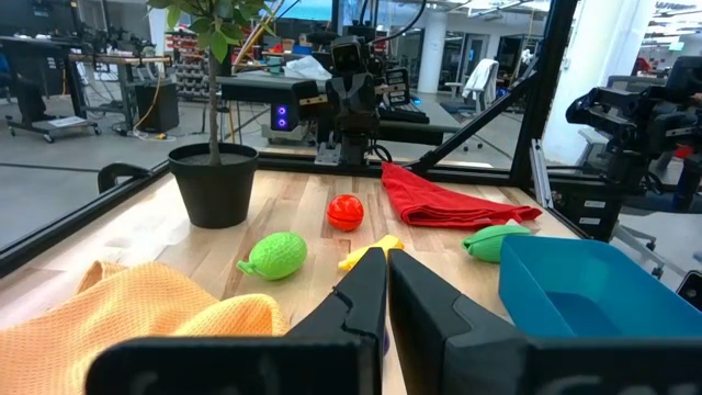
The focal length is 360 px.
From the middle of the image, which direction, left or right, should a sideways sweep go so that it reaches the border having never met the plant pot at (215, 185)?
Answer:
right
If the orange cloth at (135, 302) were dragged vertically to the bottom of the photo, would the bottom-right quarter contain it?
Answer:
no
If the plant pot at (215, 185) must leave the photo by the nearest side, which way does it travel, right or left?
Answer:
left
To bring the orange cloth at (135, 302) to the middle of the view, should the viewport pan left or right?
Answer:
left
